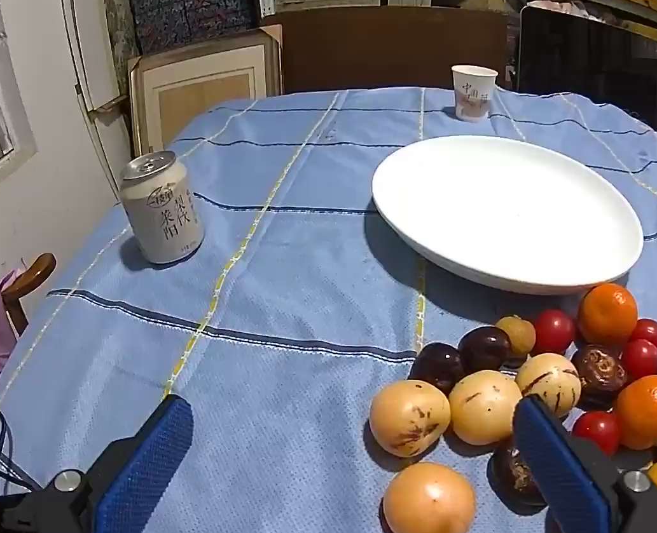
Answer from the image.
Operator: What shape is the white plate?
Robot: The plate is round.
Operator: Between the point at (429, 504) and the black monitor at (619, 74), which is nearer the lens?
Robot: The point at (429, 504)
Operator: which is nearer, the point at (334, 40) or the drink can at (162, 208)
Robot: The drink can at (162, 208)
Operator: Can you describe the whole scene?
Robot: A table covered with a blue cloth with dark and yellow lines holds a large white plate, a can, a paper cup and a cluster of mixed fruit. Two gripper fingers with blue pads reach in from the bottom of the view. Behind the table are a framed panel leaning upright, a brown chair back and a dark screen-like panel.
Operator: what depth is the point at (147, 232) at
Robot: ~12.5in
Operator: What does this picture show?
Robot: A gripper reaches over a table with a blue cloth that holds assorted fruit, a white plate, a drink can and a paper cup.
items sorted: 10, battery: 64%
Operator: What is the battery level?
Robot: 64%
